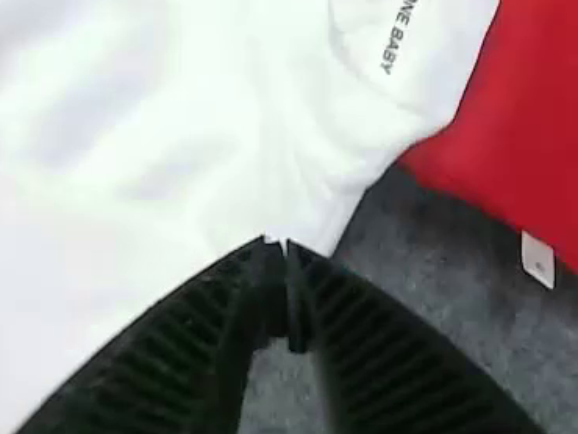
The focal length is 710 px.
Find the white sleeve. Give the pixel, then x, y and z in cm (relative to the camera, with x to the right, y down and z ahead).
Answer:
(403, 35), at (3.6, -5.7, 21.9)

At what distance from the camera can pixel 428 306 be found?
25.9cm

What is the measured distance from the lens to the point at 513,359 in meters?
0.274

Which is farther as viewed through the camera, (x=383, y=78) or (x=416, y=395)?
(x=383, y=78)

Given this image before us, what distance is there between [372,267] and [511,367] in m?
0.074

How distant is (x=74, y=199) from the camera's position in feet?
0.710

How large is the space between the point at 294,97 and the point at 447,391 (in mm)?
136

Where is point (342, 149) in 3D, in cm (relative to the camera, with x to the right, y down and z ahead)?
(1.6, -2.1, 21.4)

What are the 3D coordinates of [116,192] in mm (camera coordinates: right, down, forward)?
(-52, -7, 218)

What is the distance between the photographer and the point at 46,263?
0.218m

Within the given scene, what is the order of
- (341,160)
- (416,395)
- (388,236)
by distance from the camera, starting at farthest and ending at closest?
(388,236), (341,160), (416,395)

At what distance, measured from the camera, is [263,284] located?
0.407 ft

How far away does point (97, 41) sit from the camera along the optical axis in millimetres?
213

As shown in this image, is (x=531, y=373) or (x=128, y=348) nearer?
(x=128, y=348)

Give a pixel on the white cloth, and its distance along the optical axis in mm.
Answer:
(250, 167), 217 mm

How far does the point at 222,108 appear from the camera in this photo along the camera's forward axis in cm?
21.8

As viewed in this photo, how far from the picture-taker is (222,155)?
218 millimetres

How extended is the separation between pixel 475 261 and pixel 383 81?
0.085 m

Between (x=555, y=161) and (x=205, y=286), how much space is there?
0.165 m
